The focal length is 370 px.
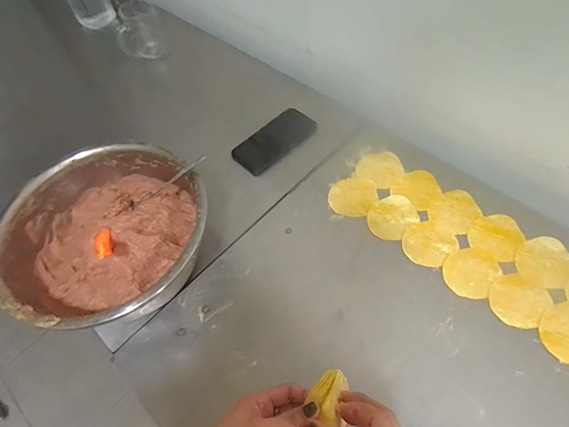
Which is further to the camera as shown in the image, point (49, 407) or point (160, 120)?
point (49, 407)

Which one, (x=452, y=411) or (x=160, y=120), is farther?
(x=160, y=120)

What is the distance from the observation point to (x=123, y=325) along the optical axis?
54.0cm

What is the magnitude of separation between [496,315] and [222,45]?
86.3cm

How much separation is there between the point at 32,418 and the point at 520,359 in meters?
1.371

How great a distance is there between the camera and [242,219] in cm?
62.9

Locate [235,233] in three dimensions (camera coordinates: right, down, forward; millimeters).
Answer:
(-81, 32, 614)

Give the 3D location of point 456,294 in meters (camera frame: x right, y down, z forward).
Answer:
(0.246, 0.116, 0.536)

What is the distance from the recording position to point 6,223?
0.522 meters

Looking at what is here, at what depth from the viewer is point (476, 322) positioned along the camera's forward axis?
1.684 feet

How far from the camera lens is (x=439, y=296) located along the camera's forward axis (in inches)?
21.18

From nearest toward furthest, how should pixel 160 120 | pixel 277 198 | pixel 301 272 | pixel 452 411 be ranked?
pixel 452 411
pixel 301 272
pixel 277 198
pixel 160 120

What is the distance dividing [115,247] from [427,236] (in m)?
0.460

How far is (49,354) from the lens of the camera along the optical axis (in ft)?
4.118

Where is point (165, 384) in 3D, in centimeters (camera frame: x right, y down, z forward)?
(-15.8, 22.8, 49.7)

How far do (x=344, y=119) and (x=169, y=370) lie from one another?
0.521 meters

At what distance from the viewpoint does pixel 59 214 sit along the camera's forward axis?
0.595 m

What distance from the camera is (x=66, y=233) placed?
23.53 inches

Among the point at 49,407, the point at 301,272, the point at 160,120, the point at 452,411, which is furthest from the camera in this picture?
the point at 49,407

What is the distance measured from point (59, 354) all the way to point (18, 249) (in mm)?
923

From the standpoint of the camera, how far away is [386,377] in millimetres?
484

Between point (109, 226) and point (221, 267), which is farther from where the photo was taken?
point (221, 267)

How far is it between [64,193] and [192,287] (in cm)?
25.3
